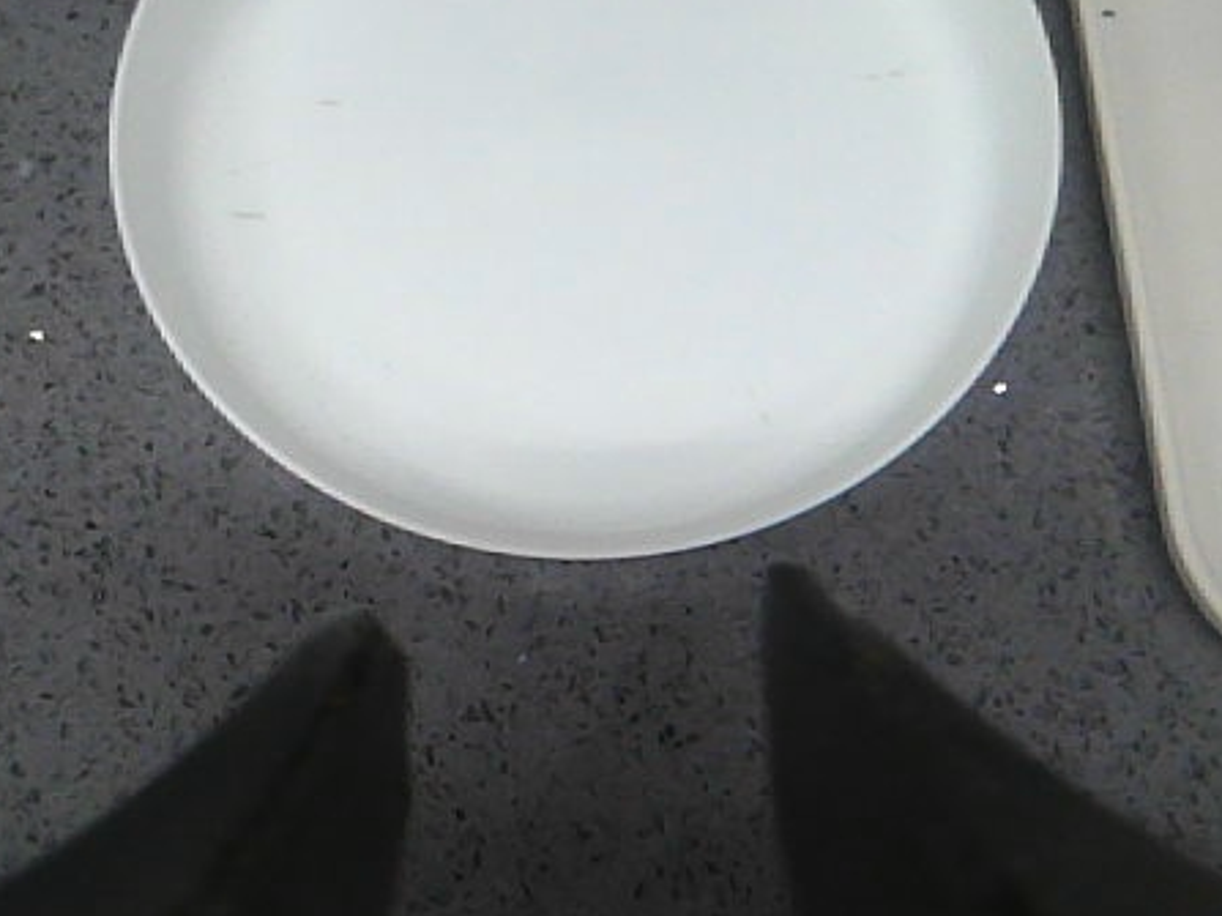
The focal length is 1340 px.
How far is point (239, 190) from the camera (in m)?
0.28
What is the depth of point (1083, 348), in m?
0.27
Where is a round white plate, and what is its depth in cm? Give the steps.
Location: (586, 143)
Opposite edges: (113, 173), (1056, 173)
Span in the image = 1056 - 113 = 943 px
True span ≈ 18.2 cm
Depth = focal length × true span / span in the image = 1340 × 18.2 / 943 = 25.9 cm
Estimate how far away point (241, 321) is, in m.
0.27
